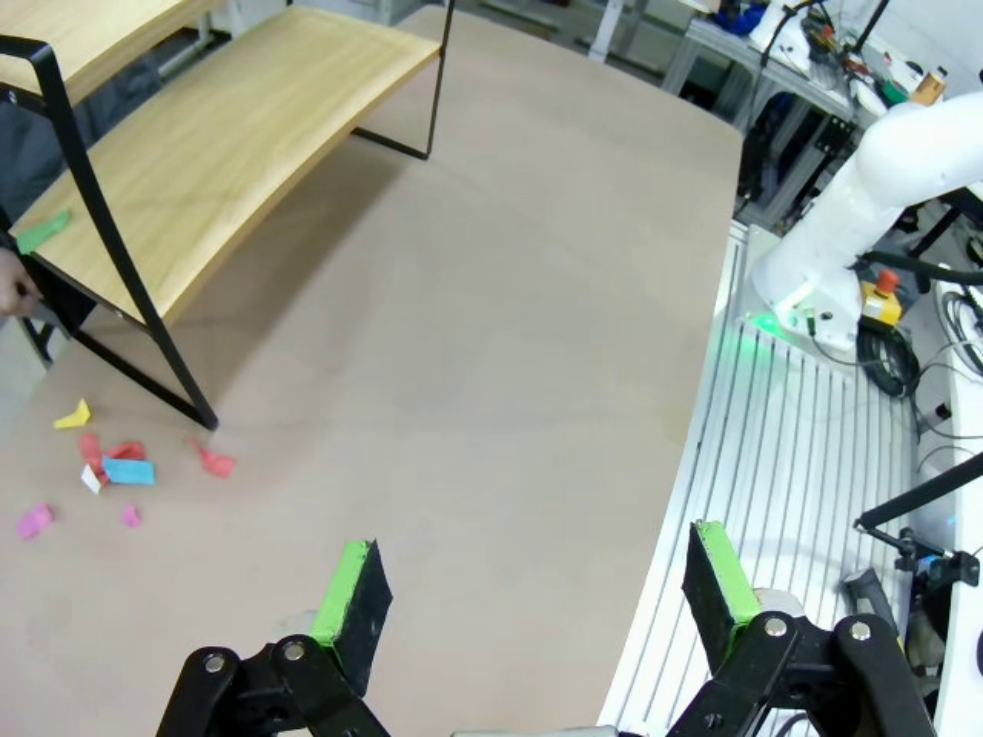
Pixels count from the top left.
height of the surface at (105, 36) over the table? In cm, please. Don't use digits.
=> thirty-four centimetres
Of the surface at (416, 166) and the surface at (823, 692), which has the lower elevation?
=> the surface at (416, 166)
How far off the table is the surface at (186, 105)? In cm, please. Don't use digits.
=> sixteen centimetres
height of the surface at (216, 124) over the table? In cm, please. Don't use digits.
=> sixteen centimetres
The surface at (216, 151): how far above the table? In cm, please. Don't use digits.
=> sixteen centimetres
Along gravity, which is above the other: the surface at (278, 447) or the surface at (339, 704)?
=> the surface at (339, 704)
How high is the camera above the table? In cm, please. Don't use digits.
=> forty-five centimetres
